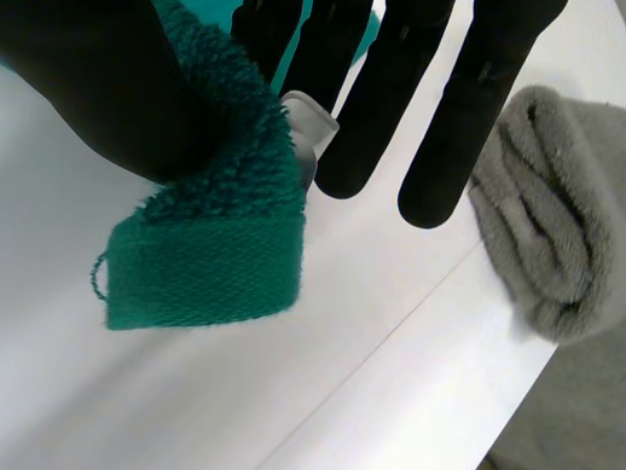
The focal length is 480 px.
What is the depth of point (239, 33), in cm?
13.0
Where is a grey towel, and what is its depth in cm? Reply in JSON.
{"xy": [575, 227], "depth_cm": 32.9}
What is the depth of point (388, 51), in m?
0.126
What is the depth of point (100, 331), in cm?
23.2
